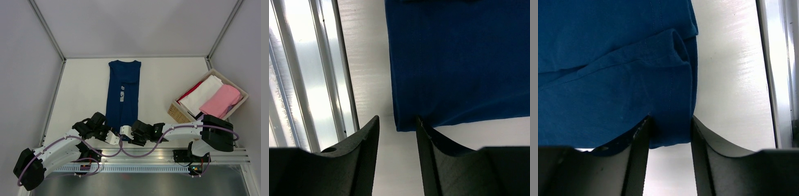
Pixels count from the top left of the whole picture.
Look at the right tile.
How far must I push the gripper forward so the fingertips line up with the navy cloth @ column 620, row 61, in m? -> 0.03 m.
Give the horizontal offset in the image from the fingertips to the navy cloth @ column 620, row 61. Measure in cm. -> 4 cm to the left.
